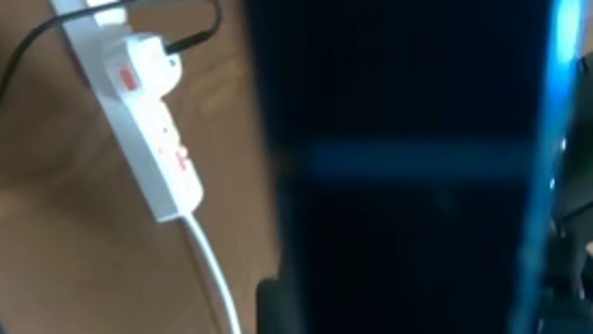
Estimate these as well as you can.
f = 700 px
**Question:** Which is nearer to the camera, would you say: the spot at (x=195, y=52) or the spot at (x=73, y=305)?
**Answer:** spot at (x=73, y=305)

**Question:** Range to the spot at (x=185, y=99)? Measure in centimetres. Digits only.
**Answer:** 72.9

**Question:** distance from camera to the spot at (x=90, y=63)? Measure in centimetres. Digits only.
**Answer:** 57.9

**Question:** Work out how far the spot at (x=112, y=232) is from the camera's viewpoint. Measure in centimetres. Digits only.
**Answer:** 55.3

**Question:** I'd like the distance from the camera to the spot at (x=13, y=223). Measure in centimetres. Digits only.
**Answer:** 46.5

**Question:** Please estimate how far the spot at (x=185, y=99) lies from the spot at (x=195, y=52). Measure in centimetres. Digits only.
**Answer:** 8.4

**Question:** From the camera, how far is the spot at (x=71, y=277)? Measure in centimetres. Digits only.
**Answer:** 49.6

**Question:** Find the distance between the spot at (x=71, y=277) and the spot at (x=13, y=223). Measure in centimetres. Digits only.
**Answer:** 5.5

